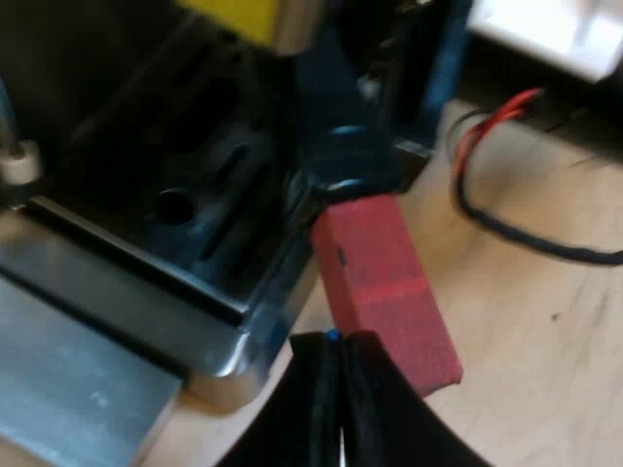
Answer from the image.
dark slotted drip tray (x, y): (x=185, y=209)
